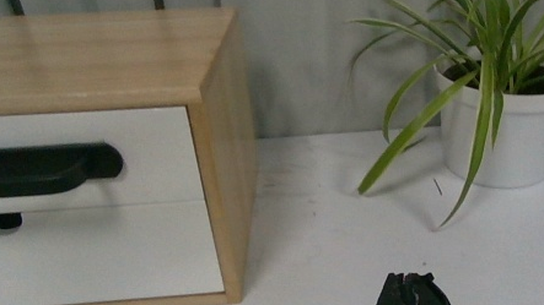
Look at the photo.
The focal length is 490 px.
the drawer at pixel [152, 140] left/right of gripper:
Left
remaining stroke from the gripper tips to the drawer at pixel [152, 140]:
242 mm
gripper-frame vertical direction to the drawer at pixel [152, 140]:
Down
